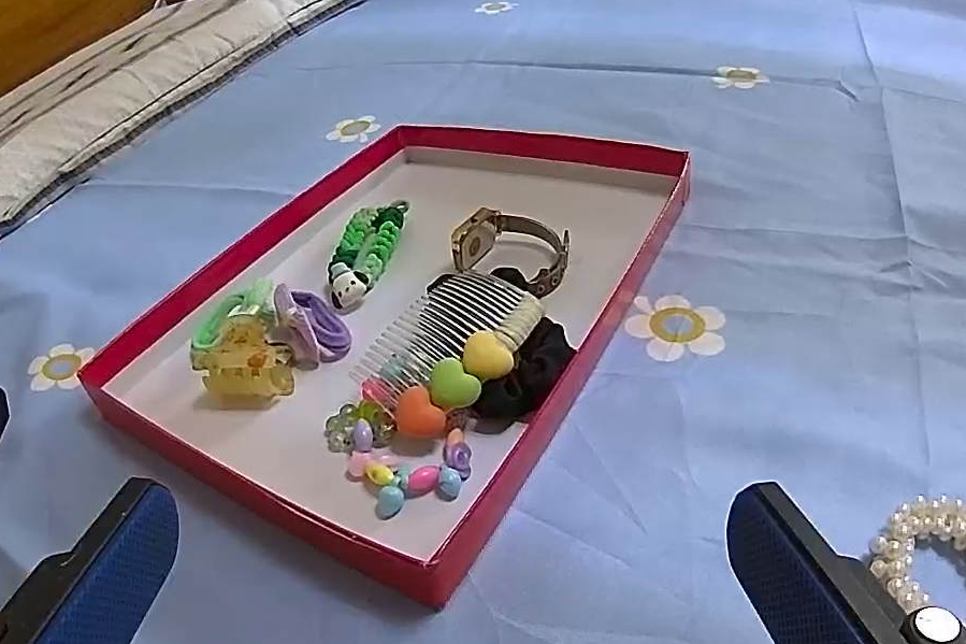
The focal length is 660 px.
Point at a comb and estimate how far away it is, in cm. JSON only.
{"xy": [461, 304], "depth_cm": 28.1}
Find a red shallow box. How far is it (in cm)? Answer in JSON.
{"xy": [616, 198], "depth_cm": 38.2}
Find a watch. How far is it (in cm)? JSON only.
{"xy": [485, 227], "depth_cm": 35.3}
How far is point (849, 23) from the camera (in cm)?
54.6
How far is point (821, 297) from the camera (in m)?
0.282
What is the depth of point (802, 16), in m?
0.575
